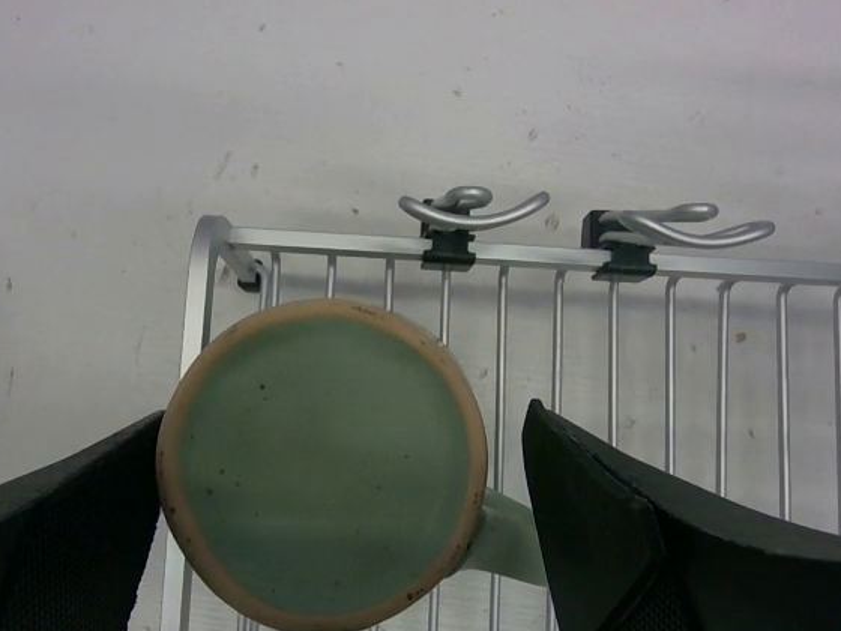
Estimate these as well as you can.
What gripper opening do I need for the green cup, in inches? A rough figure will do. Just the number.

3

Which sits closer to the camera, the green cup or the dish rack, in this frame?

green cup

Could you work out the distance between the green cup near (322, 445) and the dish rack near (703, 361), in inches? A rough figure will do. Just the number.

9

